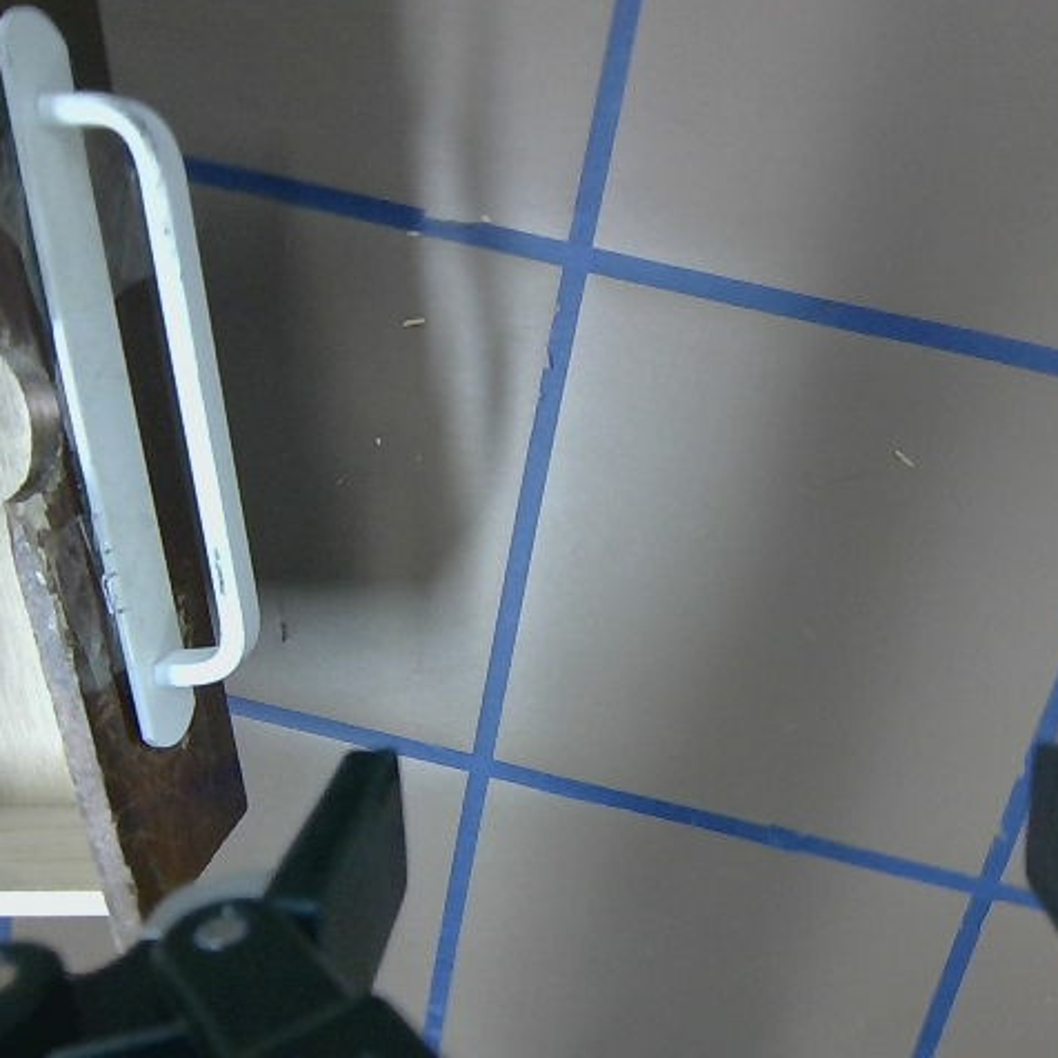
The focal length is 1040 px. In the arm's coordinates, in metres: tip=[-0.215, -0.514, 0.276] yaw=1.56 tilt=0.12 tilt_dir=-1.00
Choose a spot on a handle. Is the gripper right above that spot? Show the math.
Handle: pixel (50, 114)
Spot straight below the gripper: (750, 434)
Gap right in the image ≈ -0.173 m
Gap up in the image ≈ 0.111 m
Image right, in the arm's axes = (cos(yaw), sin(yaw)) = (cos(1.56), sin(1.56)) = (0.011, 1.000)
Image up, in the arm's axes = (-sin(yaw), cos(yaw)) = (-1.000, 0.011)
Move = gap right × image right + gap up × image up = -0.173 × (0.011, 1.000) + 0.111 × (-1.000, 0.011) = (-0.113, -0.172) m
New position = tip + move = (-0.215, -0.514) + (-0.113, -0.172) = (-0.328, -0.686) m
Distance to move = √((-0.113)² + (-0.172)²) = 0.206 m
Lined up (within 0.02 m)? 0.206 ≥ 0.02, so no
